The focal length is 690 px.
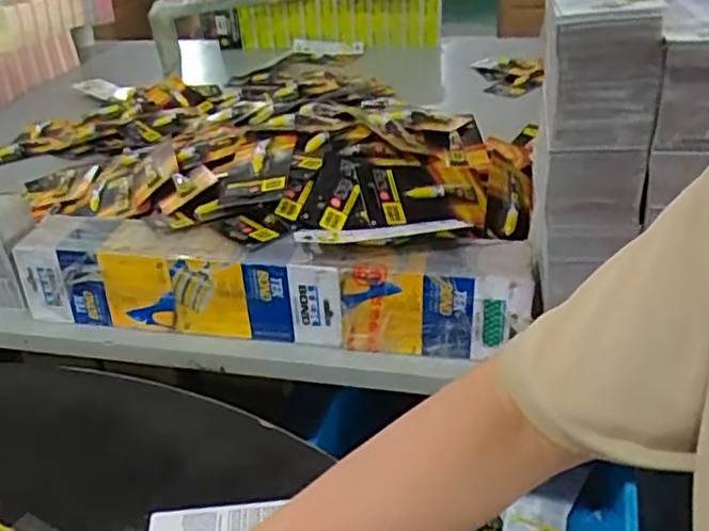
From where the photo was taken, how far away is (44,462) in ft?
1.842

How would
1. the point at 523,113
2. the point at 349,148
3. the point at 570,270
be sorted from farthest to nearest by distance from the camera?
the point at 523,113 → the point at 349,148 → the point at 570,270

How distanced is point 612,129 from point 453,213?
0.799 feet

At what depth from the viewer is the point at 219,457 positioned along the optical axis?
563 millimetres

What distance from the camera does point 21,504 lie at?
1.701 feet

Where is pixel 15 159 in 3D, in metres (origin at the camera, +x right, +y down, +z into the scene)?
(-0.618, -0.194, 1.235)

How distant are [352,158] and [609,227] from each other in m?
0.332

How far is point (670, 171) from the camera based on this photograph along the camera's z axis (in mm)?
536

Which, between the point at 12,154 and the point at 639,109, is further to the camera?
the point at 12,154

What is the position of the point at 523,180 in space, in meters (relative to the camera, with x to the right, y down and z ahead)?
(0.199, -0.100, 0.829)

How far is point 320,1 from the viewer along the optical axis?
219.8cm

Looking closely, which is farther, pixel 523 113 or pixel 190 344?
pixel 523 113

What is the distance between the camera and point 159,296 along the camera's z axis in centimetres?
69.7

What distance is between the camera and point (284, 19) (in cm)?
249.4

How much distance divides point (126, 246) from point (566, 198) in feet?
1.372

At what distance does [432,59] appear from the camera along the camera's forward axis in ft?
8.099

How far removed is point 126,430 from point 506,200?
1.567ft

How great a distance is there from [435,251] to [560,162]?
5.98 inches

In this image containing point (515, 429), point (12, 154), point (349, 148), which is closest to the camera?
point (515, 429)

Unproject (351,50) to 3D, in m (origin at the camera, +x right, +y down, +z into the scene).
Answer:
(-0.009, -0.674, 2.176)

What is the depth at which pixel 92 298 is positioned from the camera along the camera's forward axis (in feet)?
2.324

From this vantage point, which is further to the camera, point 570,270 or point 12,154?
point 12,154

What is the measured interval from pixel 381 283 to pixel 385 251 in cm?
3.6
